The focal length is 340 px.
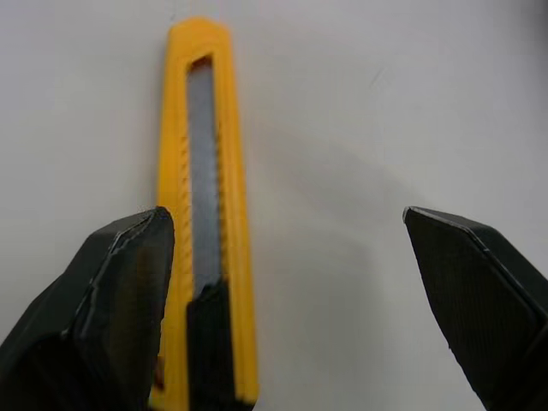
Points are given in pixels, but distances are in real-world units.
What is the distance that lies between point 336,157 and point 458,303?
0.066 metres

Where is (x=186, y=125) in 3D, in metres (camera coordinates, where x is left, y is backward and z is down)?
(0.030, -0.115, -0.027)

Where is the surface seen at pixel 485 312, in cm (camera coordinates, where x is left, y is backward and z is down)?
(-4.1, -6.4, 2.1)

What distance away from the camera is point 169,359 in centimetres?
9.2

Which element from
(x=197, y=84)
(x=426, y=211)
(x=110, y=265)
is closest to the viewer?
(x=110, y=265)

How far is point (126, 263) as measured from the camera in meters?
0.065

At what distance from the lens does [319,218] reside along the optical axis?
0.116 metres

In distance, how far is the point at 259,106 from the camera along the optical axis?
125mm

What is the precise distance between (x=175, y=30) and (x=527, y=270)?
133mm

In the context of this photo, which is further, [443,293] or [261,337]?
[261,337]

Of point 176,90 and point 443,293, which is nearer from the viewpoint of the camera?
point 443,293

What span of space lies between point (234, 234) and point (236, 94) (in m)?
0.054

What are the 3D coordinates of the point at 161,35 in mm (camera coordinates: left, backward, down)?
(44, -131, -67)

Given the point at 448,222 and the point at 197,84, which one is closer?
the point at 448,222

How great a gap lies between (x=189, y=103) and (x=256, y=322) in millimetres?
77

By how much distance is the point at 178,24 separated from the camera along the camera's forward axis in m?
0.129

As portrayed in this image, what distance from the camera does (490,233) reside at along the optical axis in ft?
0.225

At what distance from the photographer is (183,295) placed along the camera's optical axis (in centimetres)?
9.8

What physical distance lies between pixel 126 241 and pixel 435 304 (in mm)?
73

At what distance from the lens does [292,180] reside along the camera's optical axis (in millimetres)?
119

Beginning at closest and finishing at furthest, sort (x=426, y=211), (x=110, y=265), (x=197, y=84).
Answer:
1. (x=110, y=265)
2. (x=426, y=211)
3. (x=197, y=84)

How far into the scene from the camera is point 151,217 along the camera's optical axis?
3.17 inches

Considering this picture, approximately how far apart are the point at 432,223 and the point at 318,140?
0.178 feet
